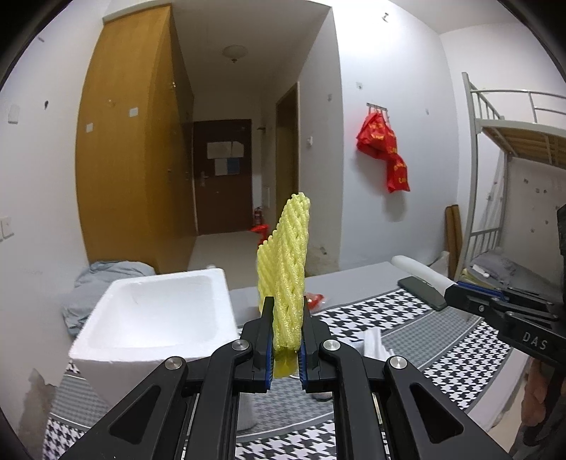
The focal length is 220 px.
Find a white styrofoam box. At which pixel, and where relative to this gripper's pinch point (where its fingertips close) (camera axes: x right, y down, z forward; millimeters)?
(155,318), offset (-197, 76, 147)

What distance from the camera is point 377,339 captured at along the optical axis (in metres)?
0.30

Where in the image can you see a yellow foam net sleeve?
(284, 261)

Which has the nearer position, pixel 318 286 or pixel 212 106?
pixel 318 286

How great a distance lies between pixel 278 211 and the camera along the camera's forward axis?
2961mm

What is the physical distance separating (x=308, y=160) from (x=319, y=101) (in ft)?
1.84

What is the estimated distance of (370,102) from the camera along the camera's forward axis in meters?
1.24

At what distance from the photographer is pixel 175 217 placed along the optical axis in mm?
2003

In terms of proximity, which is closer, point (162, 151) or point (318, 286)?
point (318, 286)

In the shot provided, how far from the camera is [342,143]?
1304mm

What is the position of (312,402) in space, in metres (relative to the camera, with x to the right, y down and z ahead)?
(0.039, 0.221, 0.249)

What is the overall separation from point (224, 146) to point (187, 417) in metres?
3.93

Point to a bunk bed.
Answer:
(509, 148)

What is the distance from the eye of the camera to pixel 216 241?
10.958 feet

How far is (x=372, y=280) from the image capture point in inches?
23.28

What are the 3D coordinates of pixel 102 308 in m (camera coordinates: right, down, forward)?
(-0.219, 0.075, 0.185)

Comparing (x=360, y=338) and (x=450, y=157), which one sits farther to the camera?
(x=450, y=157)

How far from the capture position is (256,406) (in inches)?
9.57

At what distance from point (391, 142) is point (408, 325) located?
1.33 m

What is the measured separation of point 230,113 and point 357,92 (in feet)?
9.20
